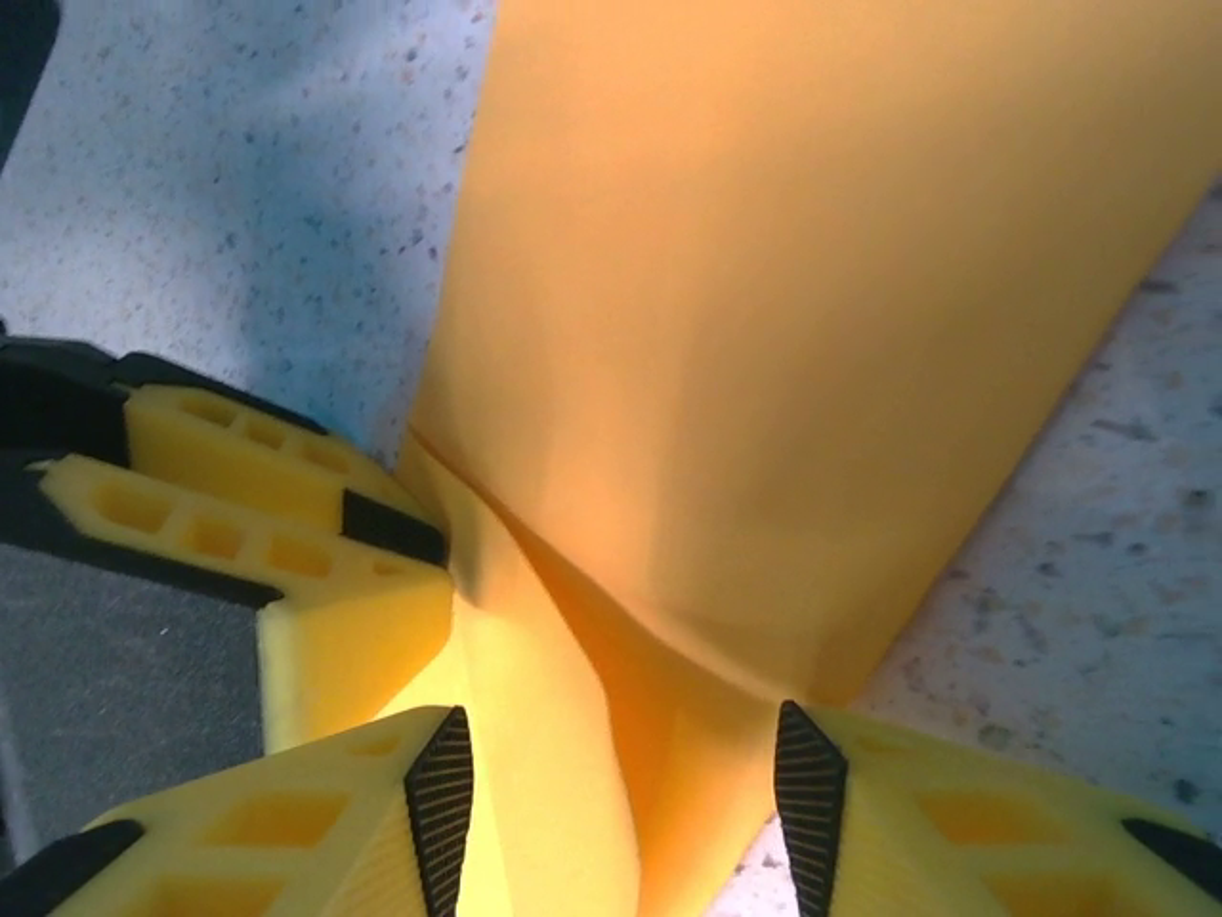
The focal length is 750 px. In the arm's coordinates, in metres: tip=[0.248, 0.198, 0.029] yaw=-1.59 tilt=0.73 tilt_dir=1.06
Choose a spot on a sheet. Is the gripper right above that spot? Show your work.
Sheet: pixel (800, 289)
Spot straight below the gripper: (712, 687)
Gap right in the picture ≈ 0.012 m
Gap up in the picture ≈ 0.055 m
Picture right, in the arm's axes = (cos(yaw), sin(yaw)) = (cos(-1.59), sin(-1.59)) = (-0.019, -1.000)
Picture up, in the arm's axes = (-sin(yaw), cos(yaw)) = (1.000, -0.019)
Move = gap right × picture right + gap up × picture up = 0.012 × (-0.019, -1.000) + 0.055 × (1.000, -0.019) = (0.055, -0.013) m
Target = tip + move = (0.248, 0.198) + (0.055, -0.013) = (0.303, 0.185) m
Length of the move = √(0.055² + (-0.013)²) = 0.057 m
Lined up (within 0.02 m)? 0.057 ≥ 0.02, so no
